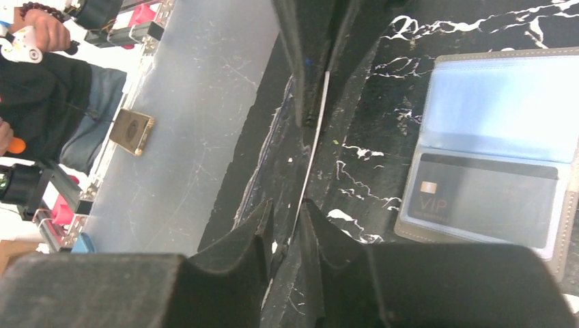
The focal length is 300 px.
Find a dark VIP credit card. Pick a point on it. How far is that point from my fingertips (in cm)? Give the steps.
Where the fingertips would meet: at (286, 205), depth: about 14.9 cm
Dark VIP credit card: at (487, 197), depth: about 20.5 cm
Forward = object depth - fingertip depth = 20.5 - 14.9 = 5.6 cm
Right of the fingertips: about 14.0 cm
Down from the fingertips: about 0.3 cm
Total distance = sqrt(forward^2 + right^2 + down^2) = sqrt(5.6^2 + 14.0^2 + 0.3^2) = 15.1 cm
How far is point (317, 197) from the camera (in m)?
0.303
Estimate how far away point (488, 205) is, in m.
0.204
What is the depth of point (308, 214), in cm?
12.0
